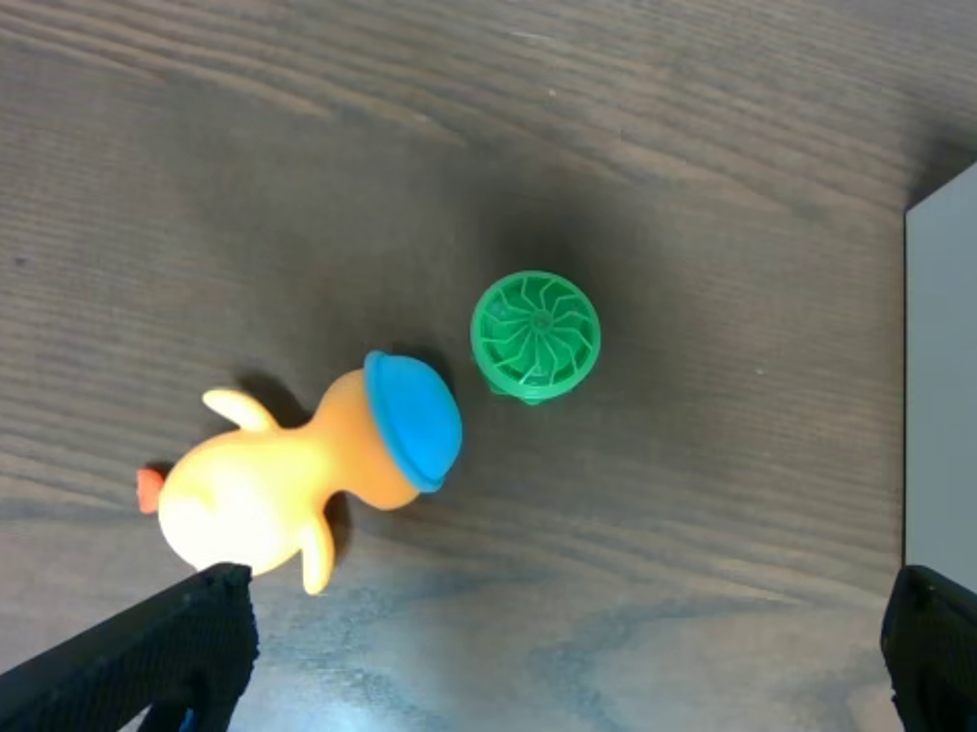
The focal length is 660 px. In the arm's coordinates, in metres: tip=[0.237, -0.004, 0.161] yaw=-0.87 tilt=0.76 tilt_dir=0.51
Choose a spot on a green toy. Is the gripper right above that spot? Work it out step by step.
Green toy: pixel (536, 326)
Going straight down, the gripper lands at: (477, 574)
Error right in the image ~ 0.017 m
Error up in the image ~ 0.094 m
Image right, in the arm's axes = (cos(yaw), sin(yaw)) = (cos(-0.87), sin(-0.87)) = (0.645, -0.764)
Image up, in the arm's axes = (-sin(yaw), cos(yaw)) = (0.764, 0.645)
Move = error right * image right + error up * image up = 0.017 * (0.645, -0.764) + 0.094 * (0.764, 0.645) = (0.083, 0.048) m
Target = tip + move = (0.237, -0.004) + (0.083, 0.048) = (0.320, 0.044) m
Length of the move = sqrt(0.083**2 + 0.048**2) = 0.096 m
Lined up (within 0.02 m)? 0.096 >= 0.02, so no
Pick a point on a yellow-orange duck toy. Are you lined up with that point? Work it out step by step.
Yellow-orange duck toy: pixel (241, 497)
Going straight down, the gripper lands at: (477, 574)
Error right in the image ~ -0.079 m
Error up in the image ~ 0.024 m
Image right, in the arm's axes = (cos(yaw), sin(yaw)) = (cos(-0.87), sin(-0.87)) = (0.645, -0.764)
Image up, in the arm's axes = (-sin(yaw), cos(yaw)) = (0.764, 0.645)
Move = error right * image right + error up * image up = -0.079 * (0.645, -0.764) + 0.024 * (0.764, 0.645) = (-0.033, 0.076) m
Target = tip + move = (0.237, -0.004) + (-0.033, 0.076) = (0.204, 0.072) m
Length of the move = sqrt((-0.033)**2 + 0.076**2) = 0.083 m
Lined up (within 0.02 m)? 0.083 >= 0.02, so no
